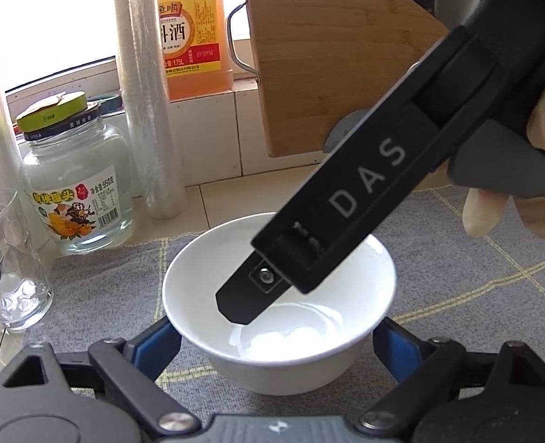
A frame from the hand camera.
Query: Locate the white bowl and estimate the distance from the camera (metres). Don't guess: give missing if it isn't shown.
Result: (x=282, y=372), 0.115 metres
Query: Estimate how far from the lens the leaning wooden board @ (x=328, y=43) is. Don't guess: give missing if it isn't shown.
Result: Approximately 0.325 metres
Query: In the actual world, the grey checked cloth @ (x=467, y=251) is how far from the spot at (x=272, y=133)? Don't guess: give missing if it isn't shown.
Result: Approximately 0.215 metres
